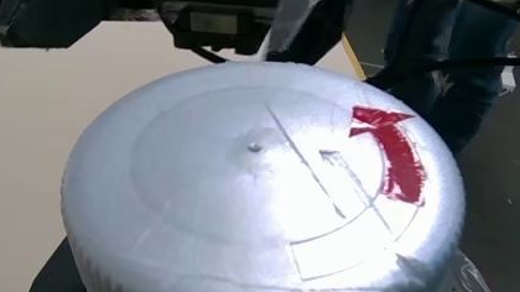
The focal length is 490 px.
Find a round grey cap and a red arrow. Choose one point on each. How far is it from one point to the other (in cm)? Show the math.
Round grey cap: pixel (264, 212), depth ~ 7.0 cm
Red arrow: pixel (405, 177), depth ~ 7.3 cm
Difference across the image ~ 2.2 cm
Depth difference = 7.3 - 7.0 = 0.3 cm
Straight-line distance = sqrt(difference across the image**2 + depth difference**2) = sqrt(2.2**2 + 0.3**2) = 2.2 cm
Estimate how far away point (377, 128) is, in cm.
8.1
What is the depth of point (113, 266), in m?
0.065
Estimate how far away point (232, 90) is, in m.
0.091
